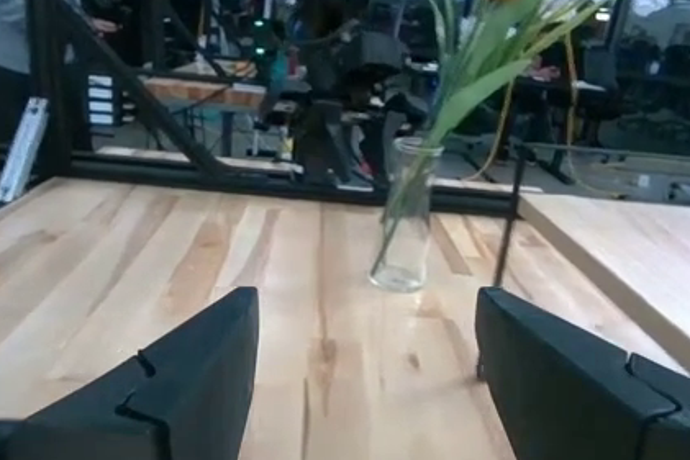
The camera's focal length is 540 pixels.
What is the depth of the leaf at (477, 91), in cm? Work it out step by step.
Real span ≈ 8.4 cm
Edges: (433, 129), (511, 62)
Span in the image = sqrt((511 - 433)^2 + (129 - 62)^2) = 103 px
Depth = focal length * real span / span in the image = 540 * 8.4 / 103 = 44.0 cm
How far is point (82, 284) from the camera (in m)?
0.472
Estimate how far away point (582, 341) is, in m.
0.081
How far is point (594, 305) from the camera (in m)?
0.535
